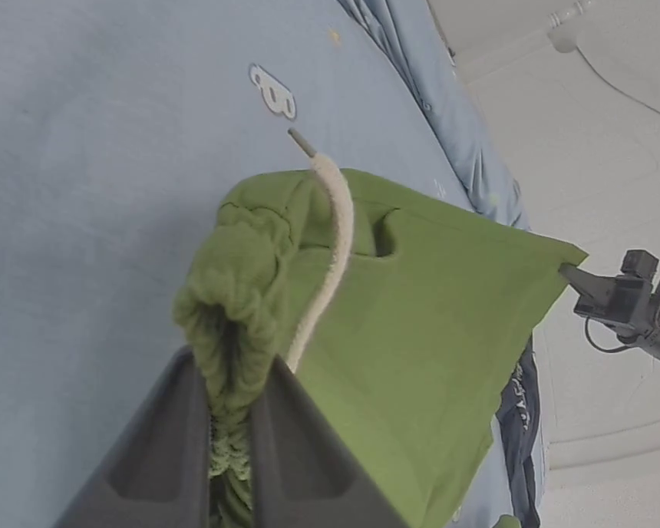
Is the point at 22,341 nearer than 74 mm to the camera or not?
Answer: No.
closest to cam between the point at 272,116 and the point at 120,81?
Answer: The point at 120,81.
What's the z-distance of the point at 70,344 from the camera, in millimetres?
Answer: 116 mm.
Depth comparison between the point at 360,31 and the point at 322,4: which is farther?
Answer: The point at 360,31.
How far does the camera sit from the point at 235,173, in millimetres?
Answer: 212 mm.
